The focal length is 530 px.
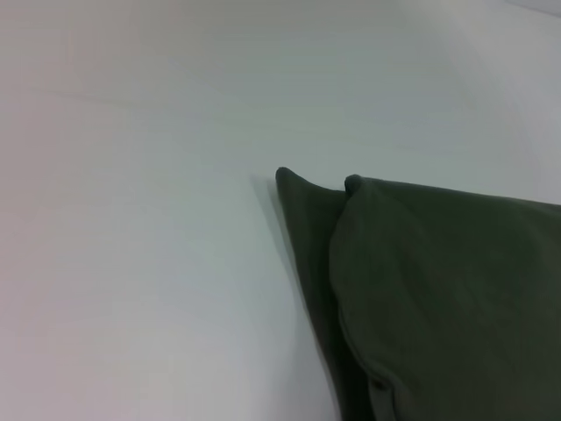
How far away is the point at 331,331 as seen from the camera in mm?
277

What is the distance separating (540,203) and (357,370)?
27.0cm

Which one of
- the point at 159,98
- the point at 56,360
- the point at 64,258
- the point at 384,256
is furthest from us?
the point at 159,98

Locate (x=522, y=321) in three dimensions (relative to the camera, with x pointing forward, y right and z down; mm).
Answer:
(322, 148, 64)

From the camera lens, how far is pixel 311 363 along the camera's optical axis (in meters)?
0.258

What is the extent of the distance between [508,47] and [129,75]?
0.625m

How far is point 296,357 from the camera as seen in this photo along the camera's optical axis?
25.8 cm

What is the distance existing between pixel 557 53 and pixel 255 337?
0.837 meters

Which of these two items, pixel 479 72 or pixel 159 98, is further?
pixel 479 72

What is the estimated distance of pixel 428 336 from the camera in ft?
0.942

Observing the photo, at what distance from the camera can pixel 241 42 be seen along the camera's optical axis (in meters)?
0.531

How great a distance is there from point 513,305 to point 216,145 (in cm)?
22.0

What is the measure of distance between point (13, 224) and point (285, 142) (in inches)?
8.07

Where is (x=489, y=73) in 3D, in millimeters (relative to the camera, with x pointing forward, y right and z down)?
(686, 273, -179)

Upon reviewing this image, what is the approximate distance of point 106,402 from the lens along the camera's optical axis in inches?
8.41

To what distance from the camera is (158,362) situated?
234 mm

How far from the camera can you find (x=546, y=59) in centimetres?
82.6

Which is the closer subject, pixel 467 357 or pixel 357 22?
pixel 467 357

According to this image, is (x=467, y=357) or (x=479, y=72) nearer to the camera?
(x=467, y=357)

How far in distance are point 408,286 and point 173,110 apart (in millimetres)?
210

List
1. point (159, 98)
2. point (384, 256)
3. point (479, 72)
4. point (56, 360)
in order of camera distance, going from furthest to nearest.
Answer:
point (479, 72), point (159, 98), point (384, 256), point (56, 360)

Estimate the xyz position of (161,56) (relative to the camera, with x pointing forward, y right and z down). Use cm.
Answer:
(45.8, -9.7, -13.4)

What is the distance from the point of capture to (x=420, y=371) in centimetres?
26.9
